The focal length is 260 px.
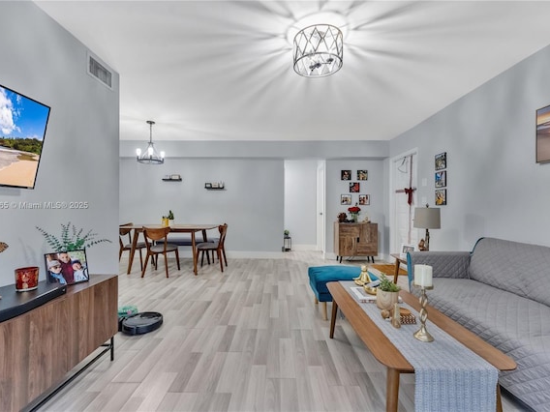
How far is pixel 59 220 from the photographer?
204cm

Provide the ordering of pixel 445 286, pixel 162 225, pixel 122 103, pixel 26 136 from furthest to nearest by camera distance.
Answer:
pixel 162 225
pixel 122 103
pixel 445 286
pixel 26 136

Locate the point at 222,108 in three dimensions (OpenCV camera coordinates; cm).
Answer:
(-77, -142, 384)

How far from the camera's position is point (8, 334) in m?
1.25

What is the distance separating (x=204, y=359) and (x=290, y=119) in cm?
350

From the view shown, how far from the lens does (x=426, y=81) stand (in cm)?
296

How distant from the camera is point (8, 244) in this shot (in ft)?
5.41

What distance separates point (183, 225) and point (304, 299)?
2.89 m

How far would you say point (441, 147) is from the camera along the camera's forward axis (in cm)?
385

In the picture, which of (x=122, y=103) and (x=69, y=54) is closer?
(x=69, y=54)

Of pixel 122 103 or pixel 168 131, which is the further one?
pixel 168 131

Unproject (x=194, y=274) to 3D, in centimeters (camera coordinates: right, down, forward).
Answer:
(-140, 118, 457)

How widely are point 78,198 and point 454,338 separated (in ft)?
9.53

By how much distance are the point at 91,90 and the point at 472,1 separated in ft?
10.0

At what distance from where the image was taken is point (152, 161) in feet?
15.9

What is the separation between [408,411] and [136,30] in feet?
10.7

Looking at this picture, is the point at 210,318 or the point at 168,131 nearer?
the point at 210,318

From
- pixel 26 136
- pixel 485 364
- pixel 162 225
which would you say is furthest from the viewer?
pixel 162 225

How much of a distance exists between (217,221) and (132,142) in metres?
2.58

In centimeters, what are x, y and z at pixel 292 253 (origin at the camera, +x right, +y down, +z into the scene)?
(45, 120, 669)

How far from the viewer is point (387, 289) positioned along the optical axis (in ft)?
5.97

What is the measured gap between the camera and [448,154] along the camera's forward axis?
365cm

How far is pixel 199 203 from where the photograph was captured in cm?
608
